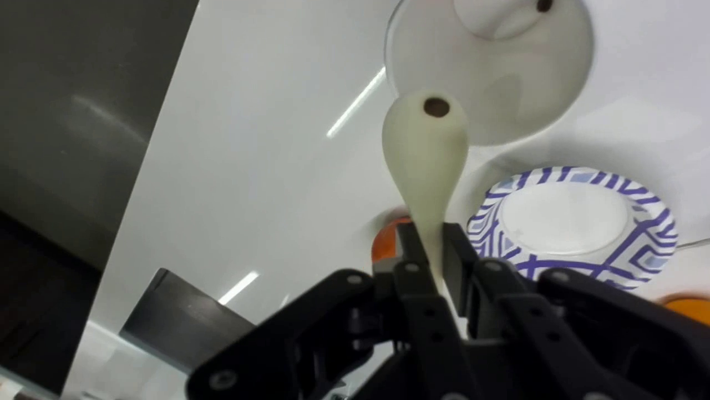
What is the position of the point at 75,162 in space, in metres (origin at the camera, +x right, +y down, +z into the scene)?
(-1.448, -0.208, 2.084)

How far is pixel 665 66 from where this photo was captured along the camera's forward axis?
0.258m

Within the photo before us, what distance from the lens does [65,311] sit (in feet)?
8.050

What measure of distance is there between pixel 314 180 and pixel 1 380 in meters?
2.750

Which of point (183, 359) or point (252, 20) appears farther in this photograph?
point (183, 359)

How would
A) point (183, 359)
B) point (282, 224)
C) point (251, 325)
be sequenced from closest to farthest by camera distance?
point (282, 224), point (251, 325), point (183, 359)

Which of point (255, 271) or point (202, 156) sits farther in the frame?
point (255, 271)

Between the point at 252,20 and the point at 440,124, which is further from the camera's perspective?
the point at 252,20

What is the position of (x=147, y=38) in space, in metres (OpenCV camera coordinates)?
(-0.736, -0.574, 1.421)

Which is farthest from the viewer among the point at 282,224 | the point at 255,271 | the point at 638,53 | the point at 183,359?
the point at 183,359

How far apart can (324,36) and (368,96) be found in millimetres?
59

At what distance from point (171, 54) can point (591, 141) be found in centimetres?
148.5

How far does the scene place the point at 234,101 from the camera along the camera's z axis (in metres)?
0.392

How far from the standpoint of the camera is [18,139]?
2093 mm

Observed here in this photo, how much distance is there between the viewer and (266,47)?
1.110ft

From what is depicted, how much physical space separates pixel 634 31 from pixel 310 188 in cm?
30.9

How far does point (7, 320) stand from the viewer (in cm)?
225.4

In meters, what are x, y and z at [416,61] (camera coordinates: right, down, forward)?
(0.032, -0.077, 0.223)

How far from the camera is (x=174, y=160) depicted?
0.486 meters

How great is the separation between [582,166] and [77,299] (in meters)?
2.987

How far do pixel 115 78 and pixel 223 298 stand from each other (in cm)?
130.0

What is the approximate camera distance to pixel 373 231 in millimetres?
466

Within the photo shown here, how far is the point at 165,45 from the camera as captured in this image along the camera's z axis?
55.97 inches
